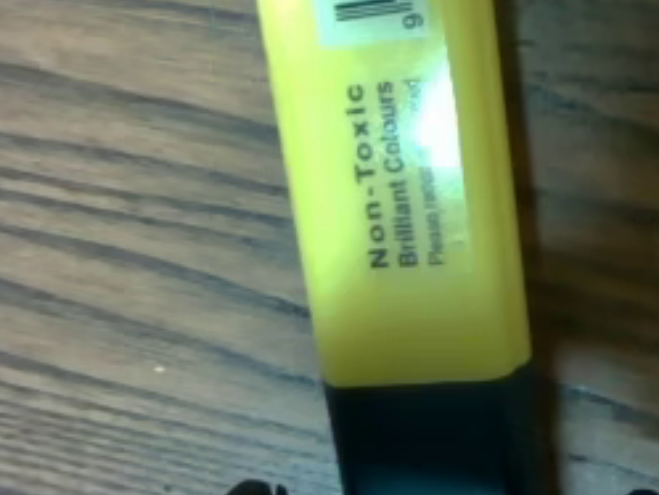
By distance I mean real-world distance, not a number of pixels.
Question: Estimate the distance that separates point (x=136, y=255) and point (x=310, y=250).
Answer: roughly 3.3 centimeters

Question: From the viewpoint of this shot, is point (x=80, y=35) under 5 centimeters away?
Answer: Nope.

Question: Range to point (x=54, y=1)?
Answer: Maybe 11.3 centimeters.

